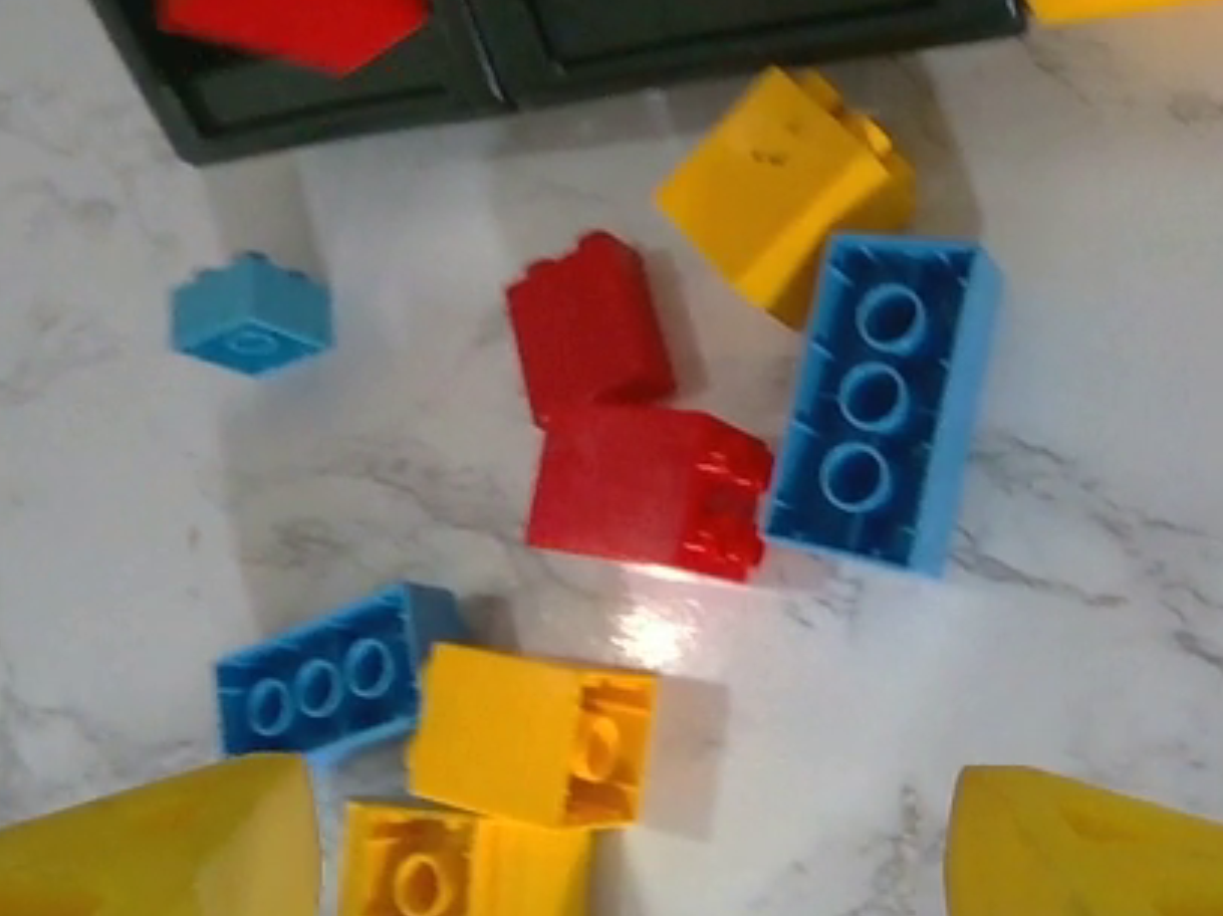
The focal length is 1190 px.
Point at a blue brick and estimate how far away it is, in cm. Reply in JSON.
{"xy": [872, 462], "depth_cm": 23.1}
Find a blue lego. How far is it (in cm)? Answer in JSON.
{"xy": [248, 317], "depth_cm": 31.3}
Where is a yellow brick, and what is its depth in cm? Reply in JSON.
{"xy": [456, 896], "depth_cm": 24.8}
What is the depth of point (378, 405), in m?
0.323
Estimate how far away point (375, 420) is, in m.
0.323
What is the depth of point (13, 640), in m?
0.377
